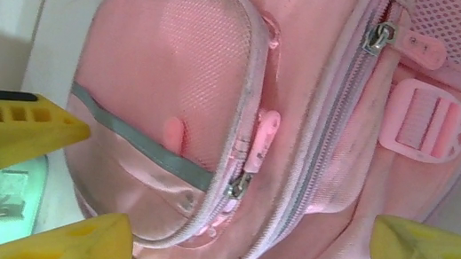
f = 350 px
Question: Suppose the picture is shown in a mirror. Does the pink buckle then appear on the right?
Answer: no

Question: If the camera image were accidentally flipped horizontally once, which side of the gripper would the pink buckle be on, left or right?
Answer: left

